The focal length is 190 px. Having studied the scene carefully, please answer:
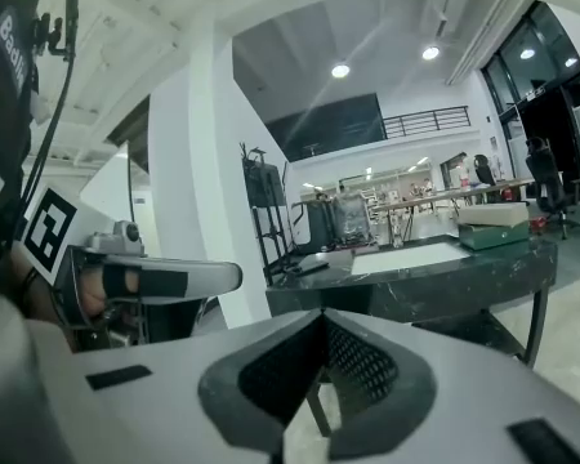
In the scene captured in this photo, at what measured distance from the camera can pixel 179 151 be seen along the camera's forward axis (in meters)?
1.506

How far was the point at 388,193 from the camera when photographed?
573.4 centimetres

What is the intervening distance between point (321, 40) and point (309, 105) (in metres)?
2.516

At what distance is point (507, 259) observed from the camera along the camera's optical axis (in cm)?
35.5

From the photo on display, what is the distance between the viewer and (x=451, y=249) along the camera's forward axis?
0.603m

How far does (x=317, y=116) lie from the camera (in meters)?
5.878

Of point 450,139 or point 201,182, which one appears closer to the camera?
point 201,182

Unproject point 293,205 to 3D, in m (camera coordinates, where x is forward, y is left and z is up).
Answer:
(3.682, -0.054, 0.498)

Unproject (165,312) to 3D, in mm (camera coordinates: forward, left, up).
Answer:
(142, 99, -64)

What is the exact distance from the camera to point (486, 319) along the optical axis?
0.667 m

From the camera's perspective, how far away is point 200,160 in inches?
42.20

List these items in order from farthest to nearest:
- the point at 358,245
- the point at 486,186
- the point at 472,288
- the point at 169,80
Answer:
the point at 358,245
the point at 169,80
the point at 486,186
the point at 472,288

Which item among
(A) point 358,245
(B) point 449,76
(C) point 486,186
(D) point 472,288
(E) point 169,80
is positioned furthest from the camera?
(B) point 449,76

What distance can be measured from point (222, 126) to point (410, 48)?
20.038 feet

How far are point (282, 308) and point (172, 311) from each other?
54.8 centimetres

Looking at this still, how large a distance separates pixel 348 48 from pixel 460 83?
419.2cm

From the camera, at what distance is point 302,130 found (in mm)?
6100

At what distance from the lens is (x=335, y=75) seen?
4.663 metres

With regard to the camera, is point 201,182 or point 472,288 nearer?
point 472,288

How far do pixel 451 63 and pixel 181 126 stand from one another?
7.527 metres

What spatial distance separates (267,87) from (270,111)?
2.957 ft

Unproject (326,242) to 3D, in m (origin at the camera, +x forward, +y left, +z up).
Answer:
(3.677, -0.694, -0.217)

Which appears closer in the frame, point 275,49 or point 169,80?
point 169,80
